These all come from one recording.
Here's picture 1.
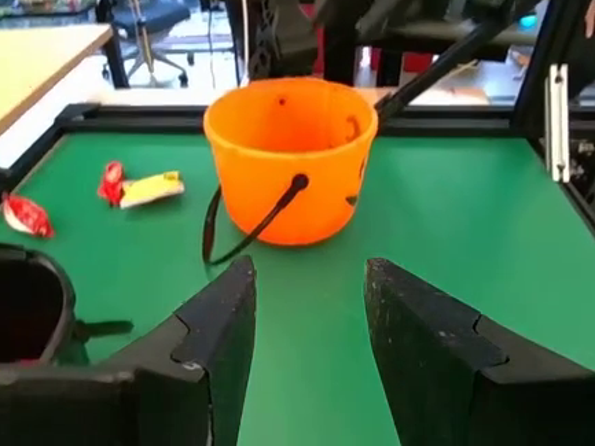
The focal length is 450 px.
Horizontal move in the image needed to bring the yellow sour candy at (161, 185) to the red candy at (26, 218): left.
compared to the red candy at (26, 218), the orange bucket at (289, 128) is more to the right in this shot.
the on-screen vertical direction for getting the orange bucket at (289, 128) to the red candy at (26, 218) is down
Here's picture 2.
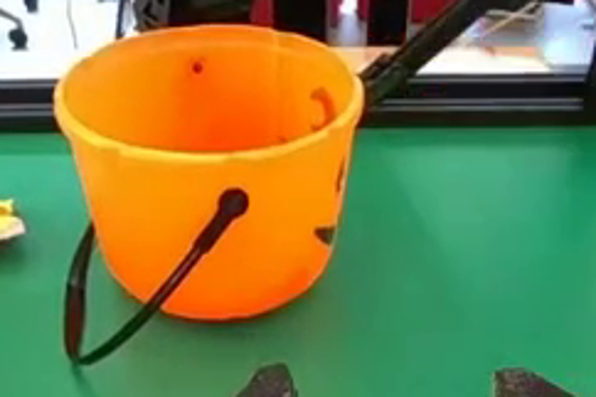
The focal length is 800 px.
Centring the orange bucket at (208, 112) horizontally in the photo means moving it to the right.
